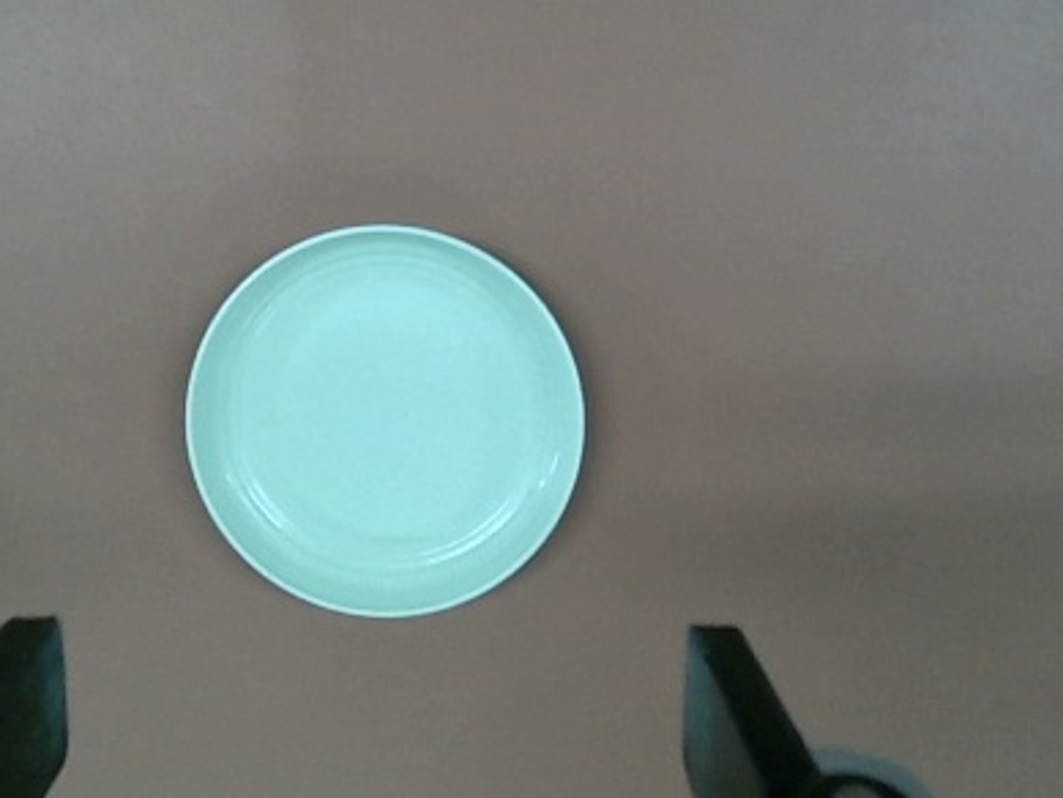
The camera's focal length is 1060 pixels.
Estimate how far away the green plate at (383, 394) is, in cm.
53.0
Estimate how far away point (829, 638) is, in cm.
55.2
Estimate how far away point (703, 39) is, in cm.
52.9
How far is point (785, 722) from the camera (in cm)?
12.1
